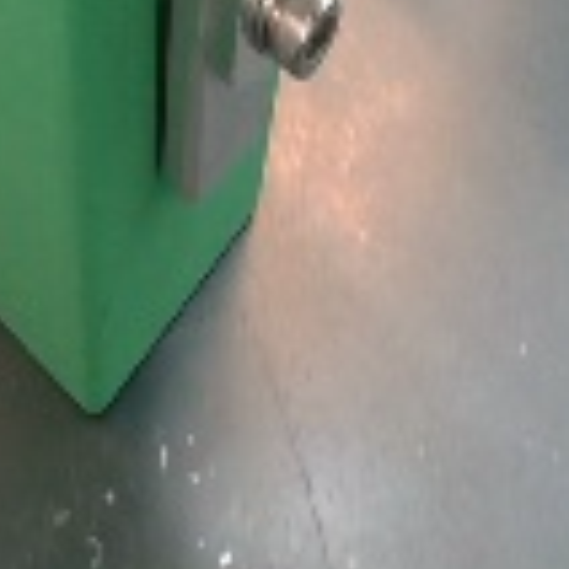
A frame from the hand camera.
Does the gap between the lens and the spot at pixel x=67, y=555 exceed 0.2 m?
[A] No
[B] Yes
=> A
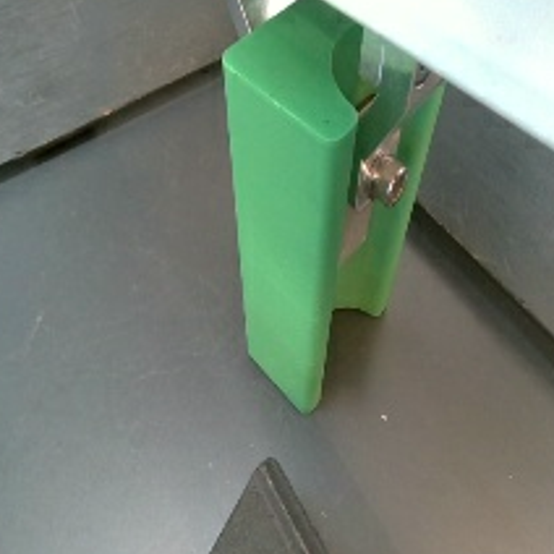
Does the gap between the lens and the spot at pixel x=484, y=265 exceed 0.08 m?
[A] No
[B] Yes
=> B
